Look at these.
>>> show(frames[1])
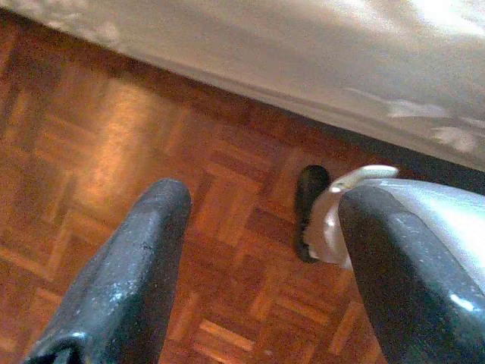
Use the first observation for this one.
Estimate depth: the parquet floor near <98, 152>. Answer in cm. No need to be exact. Close to 68 cm.
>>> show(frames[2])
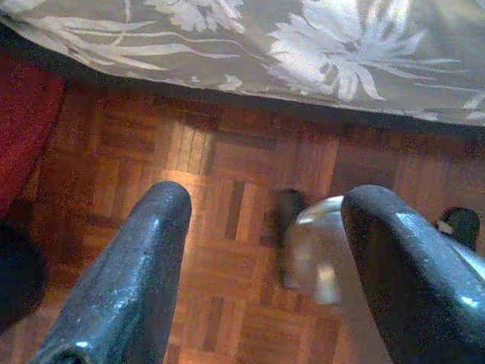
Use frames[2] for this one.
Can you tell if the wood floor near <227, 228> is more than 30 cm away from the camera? Yes.
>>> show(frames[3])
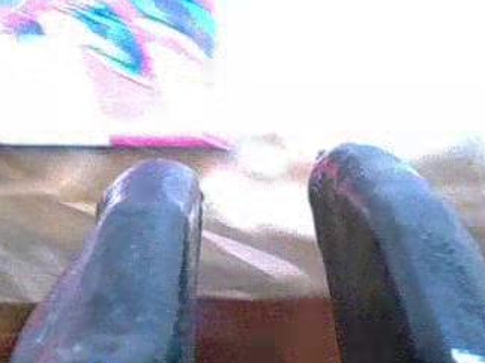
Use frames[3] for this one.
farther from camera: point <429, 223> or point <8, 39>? Point <8, 39>, I'd say.
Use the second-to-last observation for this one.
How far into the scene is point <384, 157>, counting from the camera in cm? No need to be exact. Roughly 63 cm.
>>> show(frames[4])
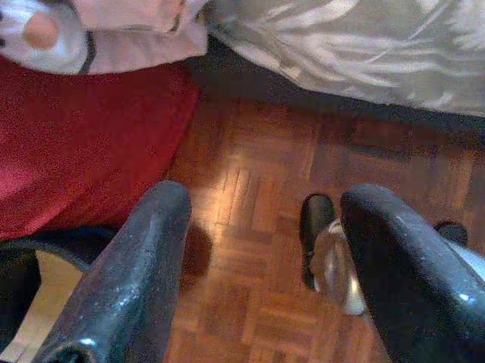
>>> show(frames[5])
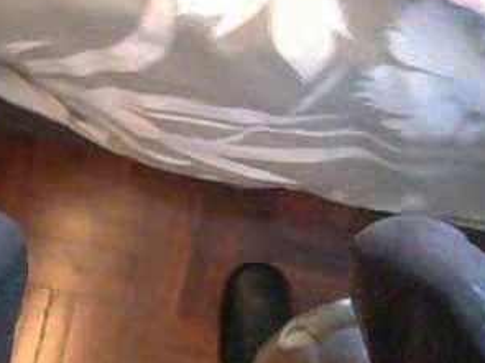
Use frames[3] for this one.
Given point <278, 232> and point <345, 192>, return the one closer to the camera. Going with point <345, 192>.
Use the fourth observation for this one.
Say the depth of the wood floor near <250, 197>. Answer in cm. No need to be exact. Looks like 65 cm.
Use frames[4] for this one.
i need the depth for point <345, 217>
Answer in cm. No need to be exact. It's about 10 cm away.
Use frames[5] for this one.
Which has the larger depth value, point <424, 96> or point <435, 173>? Looks like point <435, 173>.
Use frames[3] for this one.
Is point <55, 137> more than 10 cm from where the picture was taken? Yes.
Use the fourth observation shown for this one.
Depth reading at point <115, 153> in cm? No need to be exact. About 41 cm from the camera.
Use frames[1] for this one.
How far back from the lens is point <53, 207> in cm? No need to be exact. It's about 70 cm away.
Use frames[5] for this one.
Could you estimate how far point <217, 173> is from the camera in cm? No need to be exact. That's 39 cm.
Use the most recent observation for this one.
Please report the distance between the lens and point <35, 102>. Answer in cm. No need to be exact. 36 cm, roughly.
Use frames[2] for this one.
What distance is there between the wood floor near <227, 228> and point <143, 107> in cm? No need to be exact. Around 31 cm, point to point.
